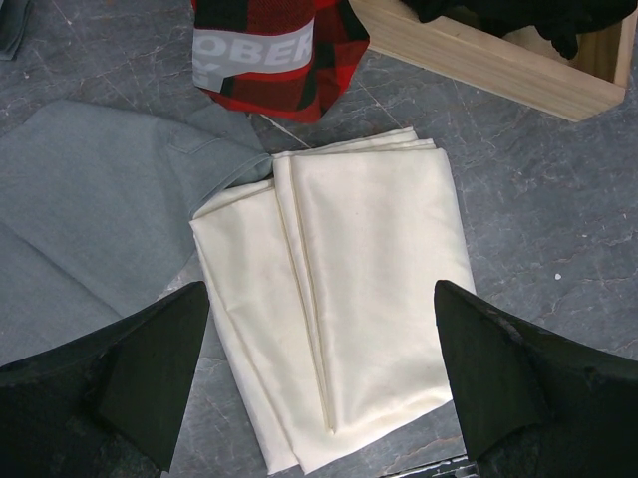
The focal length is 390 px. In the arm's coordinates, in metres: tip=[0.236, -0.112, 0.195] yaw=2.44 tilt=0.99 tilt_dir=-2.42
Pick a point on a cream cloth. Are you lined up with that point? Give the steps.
Cream cloth: at (324, 258)
Spot straight below the gripper: (274, 282)
Gap right in the image ≈ 0.040 m
Gap up in the image ≈ 0.019 m
Image right, in the arm's axes = (cos(yaw), sin(yaw)) = (cos(2.44), sin(2.44)) = (-0.764, 0.645)
Image up, in the arm's axes = (-sin(yaw), cos(yaw)) = (-0.645, -0.764)
Move = gap right × image right + gap up × image up = 0.040 × (-0.764, 0.645) + 0.019 × (-0.645, -0.764) = (-0.043, 0.011) m
New position = tip + move = (0.236, -0.112) + (-0.043, 0.011) = (0.193, -0.101) m
Distance to move = √((-0.043)² + 0.011²) = 0.044 m
Lined up (within 0.02 m)? 0.044 ≥ 0.02, so no
